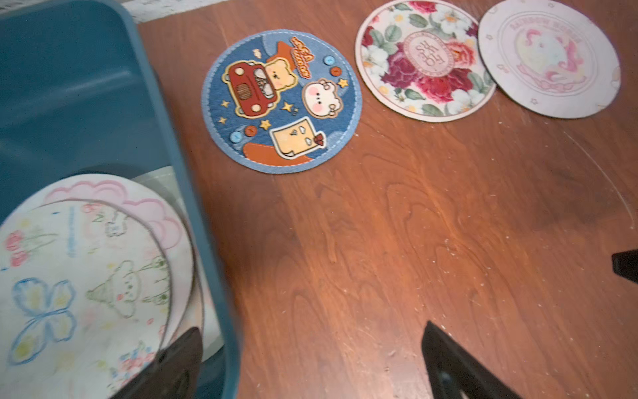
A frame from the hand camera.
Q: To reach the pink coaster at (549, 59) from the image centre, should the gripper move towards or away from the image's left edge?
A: away from
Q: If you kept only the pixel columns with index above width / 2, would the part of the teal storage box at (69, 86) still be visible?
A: no
